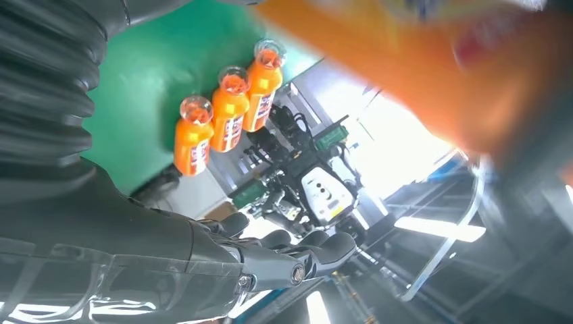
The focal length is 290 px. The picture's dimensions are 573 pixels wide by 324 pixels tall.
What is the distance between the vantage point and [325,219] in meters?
1.69

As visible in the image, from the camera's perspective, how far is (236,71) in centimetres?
50.0

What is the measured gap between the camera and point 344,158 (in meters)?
1.79

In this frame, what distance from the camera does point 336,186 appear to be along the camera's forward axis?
1662 millimetres

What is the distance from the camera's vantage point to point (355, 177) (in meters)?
1.78
